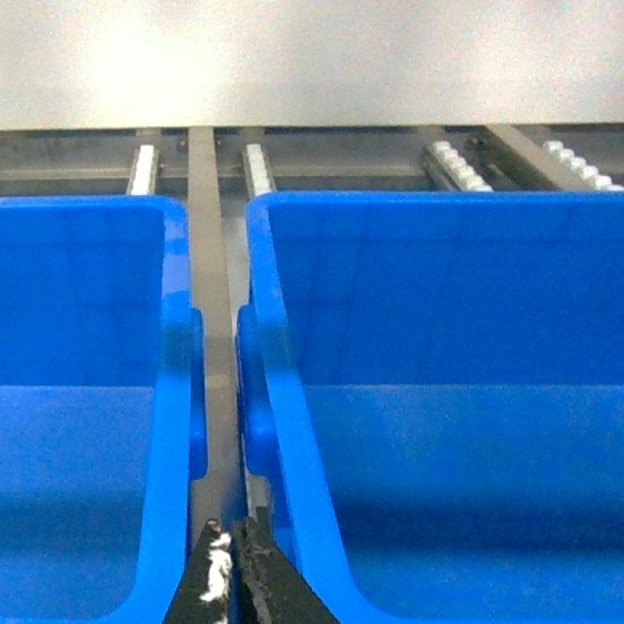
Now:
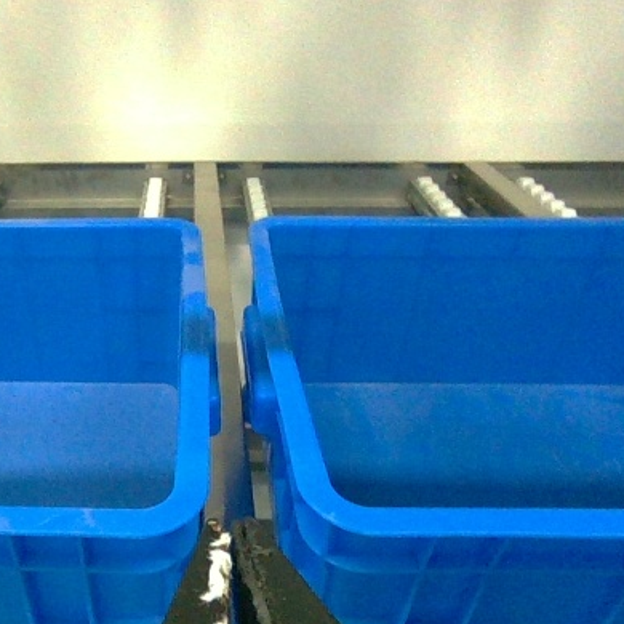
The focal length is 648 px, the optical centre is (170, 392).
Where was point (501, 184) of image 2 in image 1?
[527, 149]
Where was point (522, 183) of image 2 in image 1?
[549, 147]
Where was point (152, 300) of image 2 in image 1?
[133, 292]
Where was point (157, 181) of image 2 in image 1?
[149, 149]
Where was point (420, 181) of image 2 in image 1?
[436, 146]
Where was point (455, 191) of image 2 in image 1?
[475, 157]
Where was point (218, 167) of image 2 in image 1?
[215, 132]
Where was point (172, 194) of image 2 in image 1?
[164, 163]
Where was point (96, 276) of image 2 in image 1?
[66, 265]
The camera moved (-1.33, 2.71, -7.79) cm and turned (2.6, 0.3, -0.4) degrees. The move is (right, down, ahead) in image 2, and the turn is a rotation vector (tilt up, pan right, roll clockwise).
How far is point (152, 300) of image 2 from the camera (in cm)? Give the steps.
In image 1: (133, 292)
Lens distortion: small
With the camera's turn undone = (133, 292) rotated by (-2.6, -0.3, 0.4) degrees = (130, 322)
Parallax in x = 130 - 152 = -22 px
Pixels from centre = 130 - 170 = -40 px
Depth = (focal length * move right - pixels from centre * move ahead) / parallax = (648 * (-1.33) - (-40) * (-7.79)) / (-22) = (-861.84 - 311.6) / (-22) = -1173.44 / (-22) = 53.3 cm
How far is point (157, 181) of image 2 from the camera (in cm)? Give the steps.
In image 1: (149, 149)
Lens distortion: small
With the camera's turn undone = (149, 149) rotated by (-2.6, -0.3, 0.4) degrees = (148, 182)
Parallax in x = 148 - 157 = -9 px, too small to triangulate
Depth by eye ~ 106.6 cm
